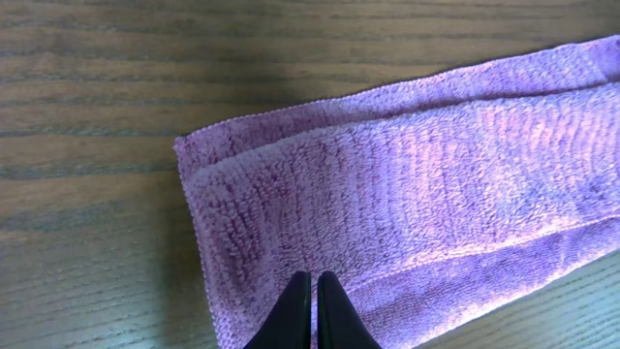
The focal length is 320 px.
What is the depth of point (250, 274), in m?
0.121
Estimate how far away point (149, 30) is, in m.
0.135
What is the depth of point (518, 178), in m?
0.158
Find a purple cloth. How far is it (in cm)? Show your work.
Pixel: (427, 185)
Endpoints: (395, 85), (449, 329)
Size in the image = √((449 − 395)² + (329 − 85)²) = 250 px
Physical size ≈ 11.7 cm
Distance = focal length × physical size ÷ size in the image = 320 × 11.7 ÷ 250 = 15.0 cm
